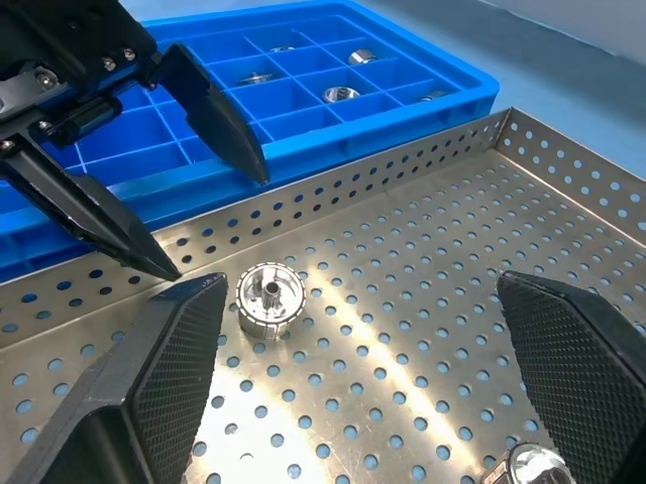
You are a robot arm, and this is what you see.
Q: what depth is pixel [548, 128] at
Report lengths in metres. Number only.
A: 0.324
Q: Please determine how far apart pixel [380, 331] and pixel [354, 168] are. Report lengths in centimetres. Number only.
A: 11.3
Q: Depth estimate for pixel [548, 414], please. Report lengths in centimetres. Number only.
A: 8.0
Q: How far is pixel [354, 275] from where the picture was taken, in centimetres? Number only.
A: 25.6
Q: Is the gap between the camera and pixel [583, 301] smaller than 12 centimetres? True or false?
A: True.
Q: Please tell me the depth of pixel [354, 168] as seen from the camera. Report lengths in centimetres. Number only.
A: 27.7
